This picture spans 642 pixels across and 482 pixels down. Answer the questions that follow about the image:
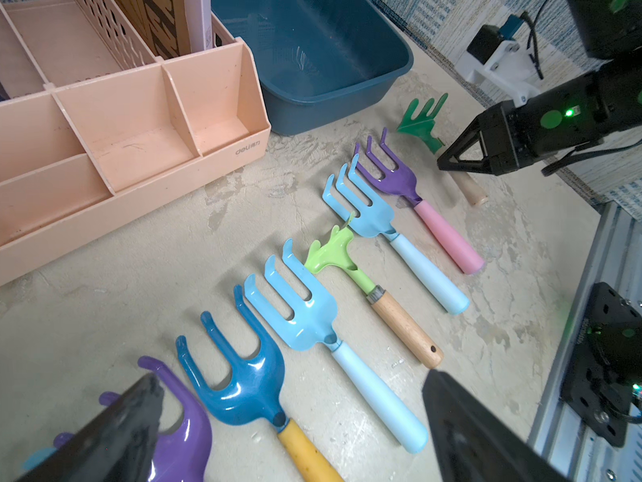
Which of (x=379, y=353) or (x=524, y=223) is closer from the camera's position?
(x=379, y=353)

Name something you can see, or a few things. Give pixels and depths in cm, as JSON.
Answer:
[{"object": "dark blue rake", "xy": [241, 375], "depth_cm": 22.5}]

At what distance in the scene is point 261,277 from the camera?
265 mm

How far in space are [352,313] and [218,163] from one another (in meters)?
0.198

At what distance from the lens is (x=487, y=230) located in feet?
1.328

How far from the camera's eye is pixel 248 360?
23.1 cm

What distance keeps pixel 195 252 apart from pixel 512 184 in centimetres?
49.5

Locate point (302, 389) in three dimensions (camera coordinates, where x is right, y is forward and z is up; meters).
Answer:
(-0.018, 0.241, -0.122)

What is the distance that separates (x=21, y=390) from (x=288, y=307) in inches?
8.07

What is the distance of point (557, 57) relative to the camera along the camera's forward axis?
49.7 cm

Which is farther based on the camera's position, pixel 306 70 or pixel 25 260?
pixel 306 70

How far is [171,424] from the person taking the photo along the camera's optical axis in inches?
7.86

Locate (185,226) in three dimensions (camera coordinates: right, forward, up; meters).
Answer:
(-0.136, 0.258, 0.014)

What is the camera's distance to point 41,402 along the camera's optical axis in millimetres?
178

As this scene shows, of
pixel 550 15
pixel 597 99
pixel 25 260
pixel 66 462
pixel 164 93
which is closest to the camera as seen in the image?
pixel 66 462

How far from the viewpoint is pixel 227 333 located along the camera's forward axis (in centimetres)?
23.7

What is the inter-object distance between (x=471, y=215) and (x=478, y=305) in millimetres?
124

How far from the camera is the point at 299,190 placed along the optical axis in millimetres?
320
